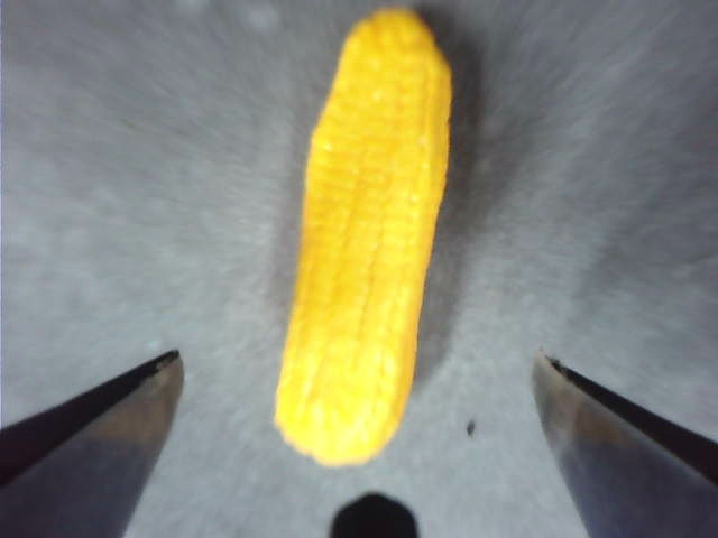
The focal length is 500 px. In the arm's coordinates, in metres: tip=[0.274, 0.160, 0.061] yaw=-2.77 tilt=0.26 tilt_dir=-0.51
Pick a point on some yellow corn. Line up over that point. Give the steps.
Yellow corn: pixel (379, 139)
Spot straight below the gripper: (373, 351)
Offset right in the image ~ 0.000 m
Offset up in the image ~ 0.059 m
Image right, in the arm's axes = (cos(yaw), sin(yaw)) = (cos(-2.77), sin(-2.77)) = (-0.932, -0.363)
Image up, in the arm's axes = (-sin(yaw), cos(yaw)) = (0.363, -0.932)
Move = offset right * image right + offset up * image up = 0.000 * (-0.932, -0.363) + 0.059 * (0.363, -0.932) = (0.021, -0.055) m
Goal = tip + move = (0.274, 0.160) + (0.021, -0.055) = (0.295, 0.105) m
Length of the move = sqrt(0.021**2 + (-0.055)**2) = 0.059 m
Lined up to begin with (within 0.02 m)? 0.059 >= 0.02, so no
